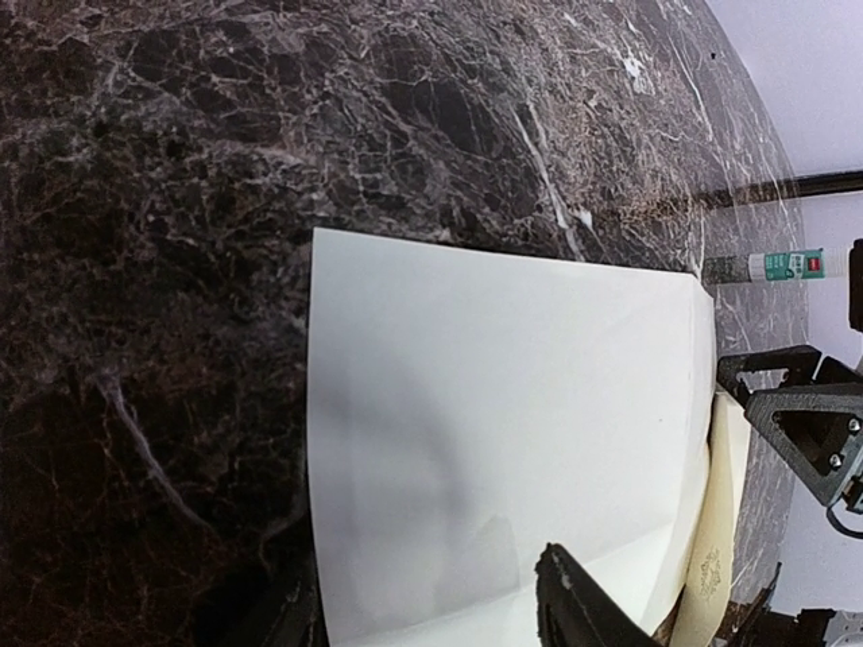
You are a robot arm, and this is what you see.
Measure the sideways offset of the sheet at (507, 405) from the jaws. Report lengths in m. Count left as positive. -0.02
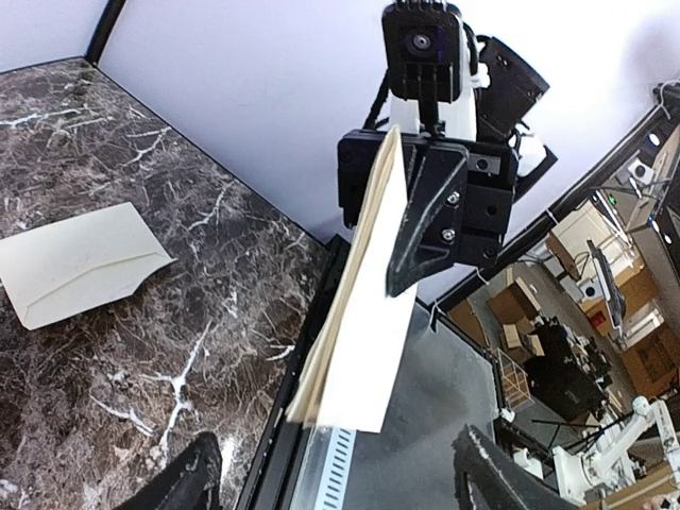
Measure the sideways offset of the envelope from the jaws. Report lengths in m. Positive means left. 0.30
